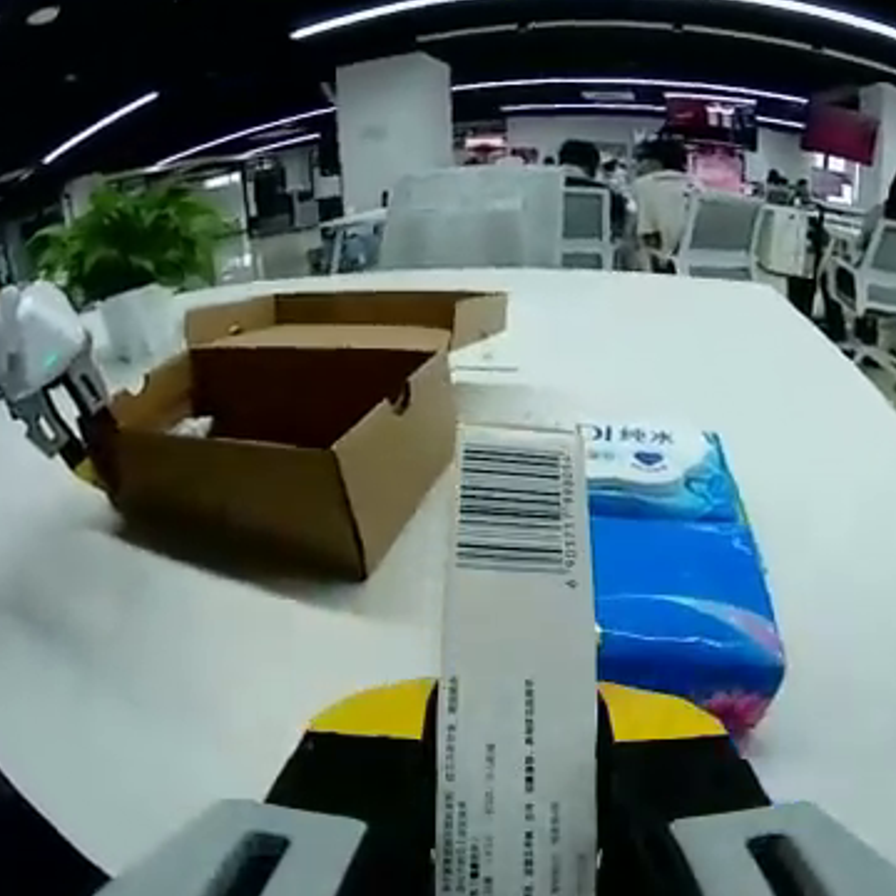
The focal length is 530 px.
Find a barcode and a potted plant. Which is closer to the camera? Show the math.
Barcode: pixel (516, 506), depth ≈ 10.0 cm
Potted plant: pixel (133, 242), depth ≈ 68.7 cm
Depths: 10.0 < 68.7
Closer to the camera: barcode
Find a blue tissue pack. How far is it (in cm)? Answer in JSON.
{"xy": [668, 566], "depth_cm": 22.2}
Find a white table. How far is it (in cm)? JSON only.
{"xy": [210, 665], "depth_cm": 24.7}
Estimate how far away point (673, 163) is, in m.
2.74
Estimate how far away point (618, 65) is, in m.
4.60
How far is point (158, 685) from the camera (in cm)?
23.0
